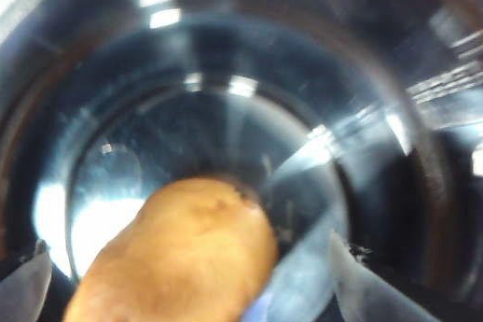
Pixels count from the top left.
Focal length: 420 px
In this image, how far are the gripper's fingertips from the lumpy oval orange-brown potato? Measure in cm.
1.7 centimetres
